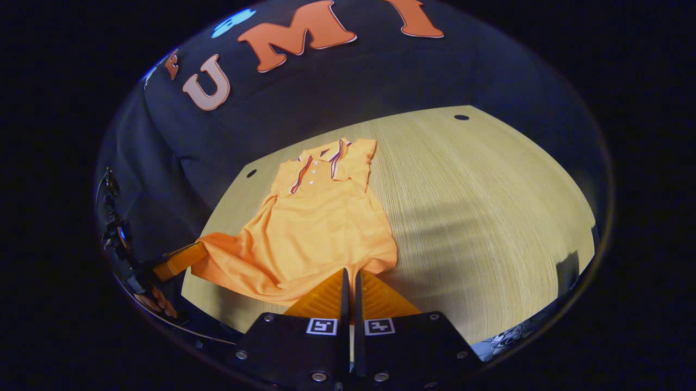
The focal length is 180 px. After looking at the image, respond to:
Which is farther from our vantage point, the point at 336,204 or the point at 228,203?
the point at 228,203

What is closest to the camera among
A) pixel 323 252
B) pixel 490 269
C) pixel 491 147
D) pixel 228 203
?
pixel 490 269

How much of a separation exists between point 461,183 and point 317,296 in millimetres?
281

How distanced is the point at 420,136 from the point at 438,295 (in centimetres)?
41.1

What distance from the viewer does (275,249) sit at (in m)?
0.279

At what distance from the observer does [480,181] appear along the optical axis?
23.8 cm

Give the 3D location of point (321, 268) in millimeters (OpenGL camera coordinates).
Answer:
(-38, -107, -224)

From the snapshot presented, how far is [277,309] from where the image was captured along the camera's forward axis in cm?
19.0

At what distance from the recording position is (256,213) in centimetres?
38.8

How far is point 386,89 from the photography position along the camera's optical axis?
1.570 feet

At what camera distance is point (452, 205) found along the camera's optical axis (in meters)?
0.232

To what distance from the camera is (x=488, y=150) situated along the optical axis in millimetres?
279

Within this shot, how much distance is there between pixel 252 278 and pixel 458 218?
0.310m

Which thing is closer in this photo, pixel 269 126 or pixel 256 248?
pixel 256 248

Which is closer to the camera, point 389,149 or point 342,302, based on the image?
point 342,302

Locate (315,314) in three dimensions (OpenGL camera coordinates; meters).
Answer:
(-0.019, -0.074, -0.079)

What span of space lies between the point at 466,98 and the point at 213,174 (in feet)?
3.879

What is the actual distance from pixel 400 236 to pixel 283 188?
11.92 inches

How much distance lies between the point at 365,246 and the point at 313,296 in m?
0.141

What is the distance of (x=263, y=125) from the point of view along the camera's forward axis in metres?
0.584

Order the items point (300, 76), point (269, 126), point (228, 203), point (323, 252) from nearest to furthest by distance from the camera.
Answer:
1. point (323, 252)
2. point (300, 76)
3. point (228, 203)
4. point (269, 126)

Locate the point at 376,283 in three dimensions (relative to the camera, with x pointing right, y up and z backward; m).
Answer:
(0.021, -0.071, -0.118)

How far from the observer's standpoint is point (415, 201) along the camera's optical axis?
0.263 meters
